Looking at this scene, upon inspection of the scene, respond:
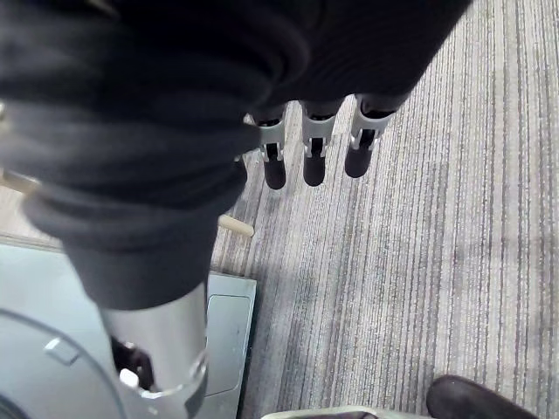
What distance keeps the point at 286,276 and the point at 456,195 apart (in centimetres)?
29.8

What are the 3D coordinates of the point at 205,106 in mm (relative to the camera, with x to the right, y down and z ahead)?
(-11, -22, 51)

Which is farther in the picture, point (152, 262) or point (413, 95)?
point (413, 95)

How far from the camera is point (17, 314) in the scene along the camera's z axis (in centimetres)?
26.5

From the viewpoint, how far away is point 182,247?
63 millimetres

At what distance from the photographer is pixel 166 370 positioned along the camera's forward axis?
0.254 feet

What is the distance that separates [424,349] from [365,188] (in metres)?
0.255

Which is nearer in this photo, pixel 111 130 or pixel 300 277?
pixel 111 130

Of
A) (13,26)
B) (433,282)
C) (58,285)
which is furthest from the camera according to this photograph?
(433,282)

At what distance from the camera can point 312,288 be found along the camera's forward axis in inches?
18.79

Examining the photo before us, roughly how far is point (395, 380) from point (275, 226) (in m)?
0.322

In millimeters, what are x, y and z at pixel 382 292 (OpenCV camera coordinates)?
(173, 105, 413)

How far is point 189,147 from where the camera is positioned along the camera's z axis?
0.170 feet

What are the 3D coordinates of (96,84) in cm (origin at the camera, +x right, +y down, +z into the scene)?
(-2.6, -2.1, 4.2)

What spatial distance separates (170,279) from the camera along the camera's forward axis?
0.065m

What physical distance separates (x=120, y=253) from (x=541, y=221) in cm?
45.1

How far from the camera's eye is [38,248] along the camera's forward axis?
0.931 feet

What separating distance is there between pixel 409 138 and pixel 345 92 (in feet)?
1.455

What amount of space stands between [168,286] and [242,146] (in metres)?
0.037

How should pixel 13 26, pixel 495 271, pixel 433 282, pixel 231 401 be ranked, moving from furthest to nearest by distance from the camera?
pixel 231 401 → pixel 433 282 → pixel 495 271 → pixel 13 26

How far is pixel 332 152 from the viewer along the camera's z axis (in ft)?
1.773

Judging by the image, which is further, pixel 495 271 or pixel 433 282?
pixel 433 282

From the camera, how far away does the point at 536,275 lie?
31.8 cm
